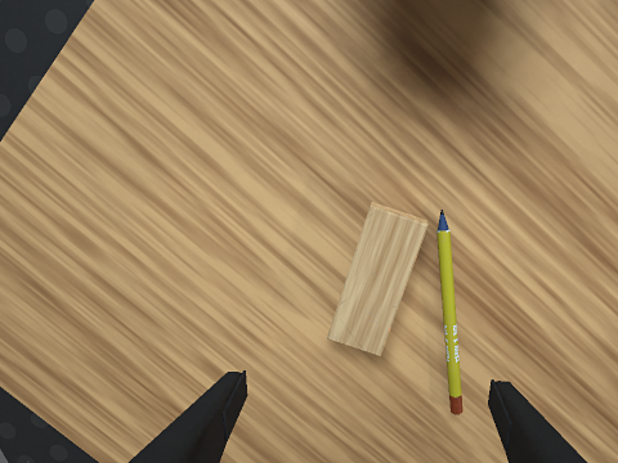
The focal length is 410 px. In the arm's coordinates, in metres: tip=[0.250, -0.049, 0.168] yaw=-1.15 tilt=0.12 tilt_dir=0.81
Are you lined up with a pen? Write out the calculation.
Pen: pixel (449, 315)
Where the gripper would land: (378, 296)
Offset right in the picture ≈ 0.042 m
Offset up in the picture ≈ -0.014 m
Picture right, in the arm's axes = (cos(yaw), sin(yaw)) = (cos(-1.15), sin(-1.15)) = (0.408, -0.913)
Picture up, in the arm's axes = (-sin(yaw), cos(yaw)) = (0.913, 0.408)
Move = offset right × picture right + offset up × picture up = 0.042 × (0.408, -0.913) + (-0.014) × (0.913, 0.408) = (0.004, -0.044) m
Target = tip + move = (0.250, -0.049) + (0.004, -0.044) = (0.254, -0.093) m
Length of the move = √(0.004² + (-0.044)²) = 0.044 m
Lined up (within 0.02 m)? 0.044 ≥ 0.02, so no
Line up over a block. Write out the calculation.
Block: pixel (377, 278)
Where the gripper would land: (378, 296)
Offset right in the picture ≈ -0.001 m
Offset up in the picture ≈ 0.010 m
Picture right, in the arm's axes = (cos(yaw), sin(yaw)) = (cos(-1.15), sin(-1.15)) = (0.408, -0.913)
Picture up, in the arm's axes = (-sin(yaw), cos(yaw)) = (0.913, 0.408)
Move = offset right × picture right + offset up × picture up = -0.001 × (0.408, -0.913) + 0.010 × (0.913, 0.408) = (0.009, 0.005) m
Target = tip + move = (0.250, -0.049) + (0.009, 0.005) = (0.259, -0.044) m
Length of the move = √(0.009² + 0.005²) = 0.010 m
Lined up already (within 0.02 m)? 0.010 < 0.02, so yes
